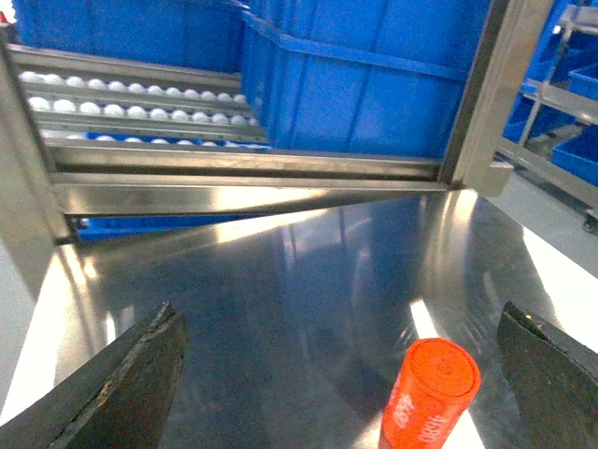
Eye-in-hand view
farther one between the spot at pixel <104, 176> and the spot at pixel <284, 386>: The spot at pixel <104, 176>
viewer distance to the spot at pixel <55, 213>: 17.5 inches
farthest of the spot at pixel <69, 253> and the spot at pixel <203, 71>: The spot at pixel <203, 71>
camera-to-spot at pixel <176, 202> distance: 19.8 inches
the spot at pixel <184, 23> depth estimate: 34.5 inches
